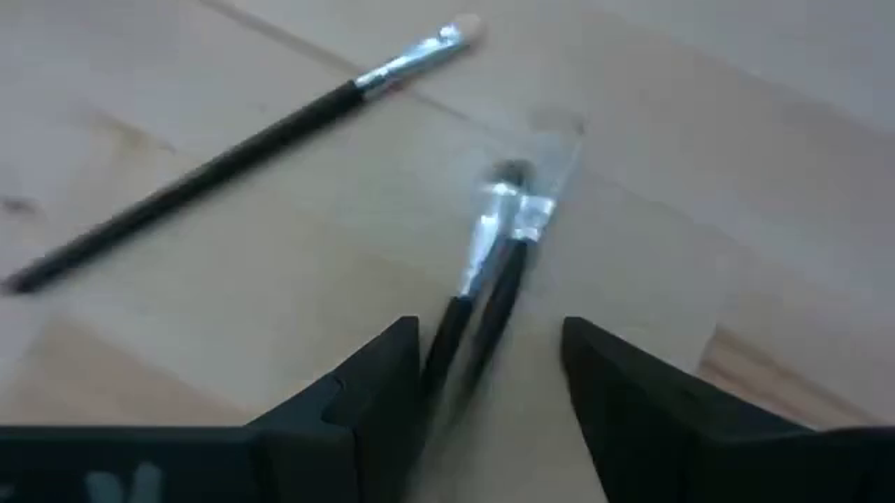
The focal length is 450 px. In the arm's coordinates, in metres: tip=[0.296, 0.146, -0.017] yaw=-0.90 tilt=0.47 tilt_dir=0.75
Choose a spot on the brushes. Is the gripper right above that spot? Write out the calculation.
Brushes: pixel (505, 284)
Where the gripper would land: (492, 329)
Error right in the image ~ 0.004 m
Error up in the image ~ 0.011 m
Image right, in the arm's axes = (cos(yaw), sin(yaw)) = (cos(-0.90), sin(-0.90)) = (0.622, -0.783)
Image up, in the arm's axes = (-sin(yaw), cos(yaw)) = (0.783, 0.622)
Move = error right * image right + error up * image up = 0.004 * (0.622, -0.783) + 0.011 * (0.783, 0.622) = (0.011, 0.004) m
New position = tip + move = (0.296, 0.146) + (0.011, 0.004) = (0.307, 0.150) m
Distance to move = sqrt(0.011**2 + 0.004**2) = 0.012 m
Lined up (within 0.02 m)? 0.012 < 0.02, so yes
